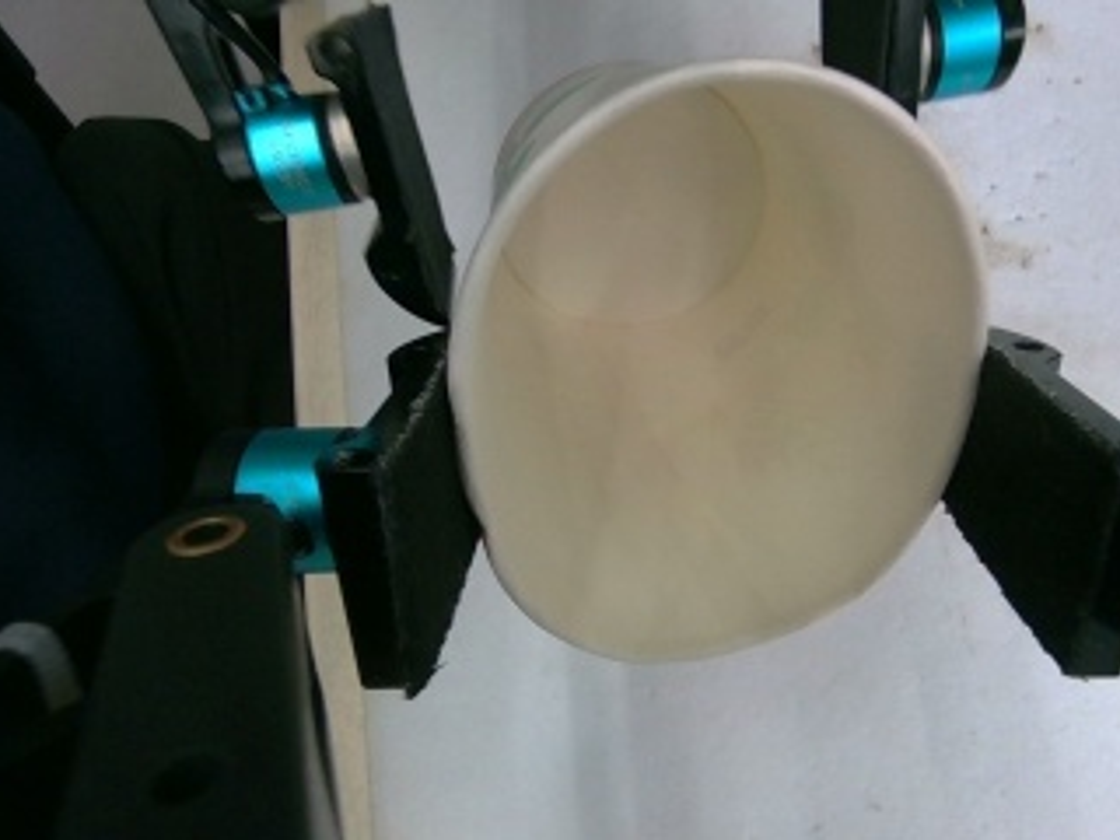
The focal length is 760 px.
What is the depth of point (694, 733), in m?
0.173
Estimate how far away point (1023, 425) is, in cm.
8.4
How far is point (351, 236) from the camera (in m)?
0.198
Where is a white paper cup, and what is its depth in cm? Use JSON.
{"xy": [719, 341], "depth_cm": 14.0}
